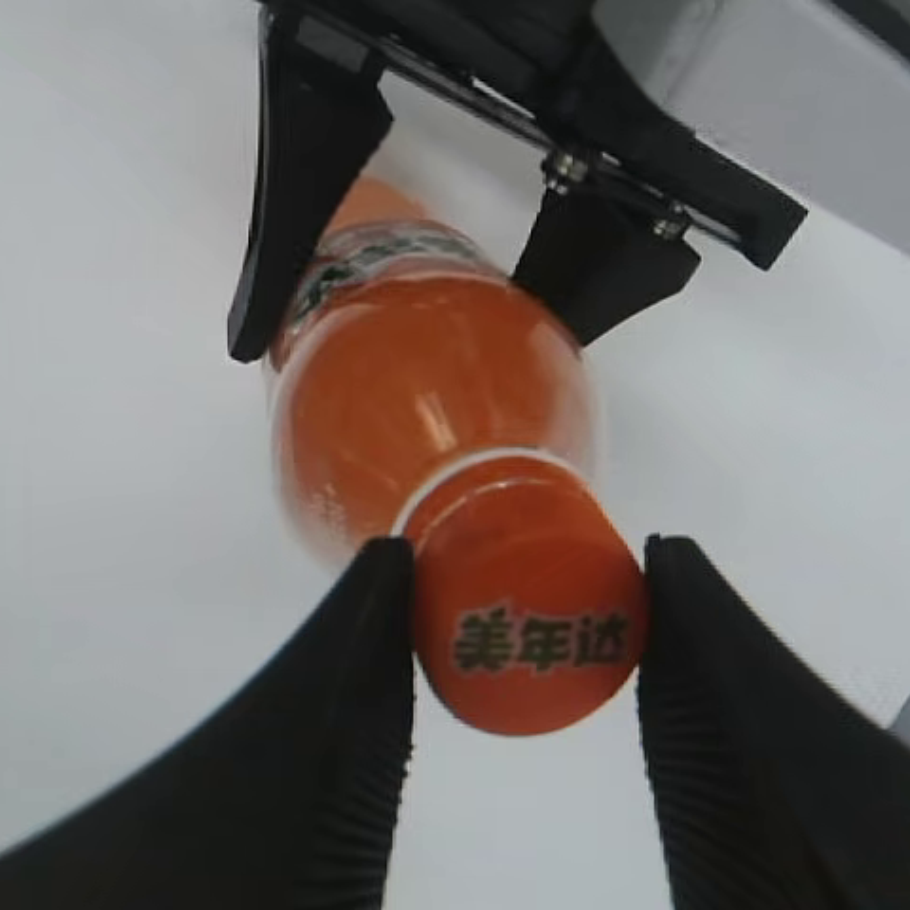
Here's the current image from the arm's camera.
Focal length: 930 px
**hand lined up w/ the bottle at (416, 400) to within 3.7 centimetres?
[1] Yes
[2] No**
1

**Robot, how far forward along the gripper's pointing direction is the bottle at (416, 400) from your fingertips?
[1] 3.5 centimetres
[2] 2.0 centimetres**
1

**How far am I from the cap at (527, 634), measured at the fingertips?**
1.1 centimetres

